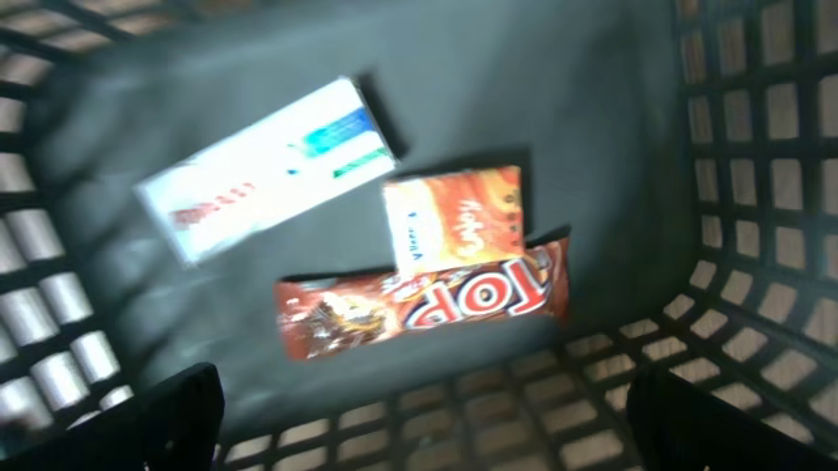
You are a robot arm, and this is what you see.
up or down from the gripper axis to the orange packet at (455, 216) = down
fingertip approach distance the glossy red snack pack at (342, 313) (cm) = 13
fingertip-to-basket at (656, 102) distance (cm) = 24
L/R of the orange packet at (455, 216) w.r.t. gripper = right
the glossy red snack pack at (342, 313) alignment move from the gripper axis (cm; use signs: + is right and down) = -5, 8
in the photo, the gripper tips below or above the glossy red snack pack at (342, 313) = below
